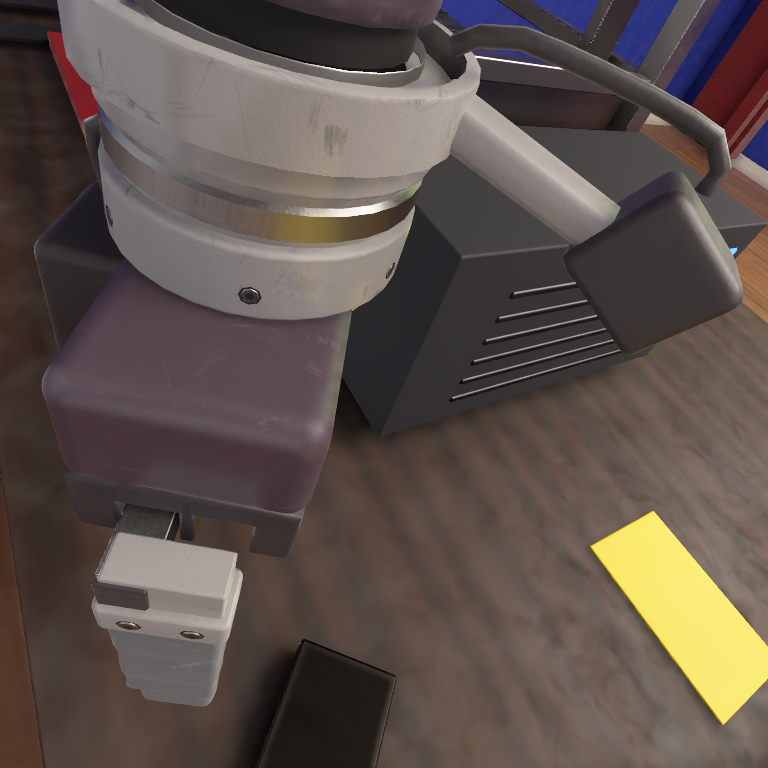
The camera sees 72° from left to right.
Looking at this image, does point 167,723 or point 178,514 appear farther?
point 167,723

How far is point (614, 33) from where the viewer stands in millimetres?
538

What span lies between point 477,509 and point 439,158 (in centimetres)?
37.1

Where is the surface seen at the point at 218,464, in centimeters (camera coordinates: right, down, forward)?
(-2.9, 1.4, 9.3)

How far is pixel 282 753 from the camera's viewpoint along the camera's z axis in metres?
0.267

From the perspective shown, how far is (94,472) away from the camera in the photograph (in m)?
0.097

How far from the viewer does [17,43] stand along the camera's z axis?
715 millimetres

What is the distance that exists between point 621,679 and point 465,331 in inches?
10.49

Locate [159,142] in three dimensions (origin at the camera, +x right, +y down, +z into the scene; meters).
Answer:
(-0.033, -0.036, 0.078)

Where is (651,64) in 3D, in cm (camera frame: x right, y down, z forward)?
(26.6, -31.8, 52.4)

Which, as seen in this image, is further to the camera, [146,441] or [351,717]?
[351,717]

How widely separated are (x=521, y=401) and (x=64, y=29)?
49.1cm

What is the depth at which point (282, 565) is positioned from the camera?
0.354 meters

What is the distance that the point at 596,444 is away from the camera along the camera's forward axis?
1.691 ft

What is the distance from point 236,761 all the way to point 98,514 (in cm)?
24.4

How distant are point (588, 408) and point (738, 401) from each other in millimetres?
229

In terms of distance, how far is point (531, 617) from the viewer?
0.379 meters

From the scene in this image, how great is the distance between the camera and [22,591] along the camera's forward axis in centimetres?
30.3

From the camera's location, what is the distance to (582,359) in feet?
1.652

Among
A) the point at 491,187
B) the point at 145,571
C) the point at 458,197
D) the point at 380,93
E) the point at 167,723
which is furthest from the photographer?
the point at 491,187

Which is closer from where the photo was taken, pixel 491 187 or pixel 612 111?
pixel 491 187

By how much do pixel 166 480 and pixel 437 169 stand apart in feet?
1.023

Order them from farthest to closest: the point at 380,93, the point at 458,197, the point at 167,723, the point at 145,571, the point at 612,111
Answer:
the point at 612,111 > the point at 458,197 > the point at 167,723 > the point at 145,571 > the point at 380,93
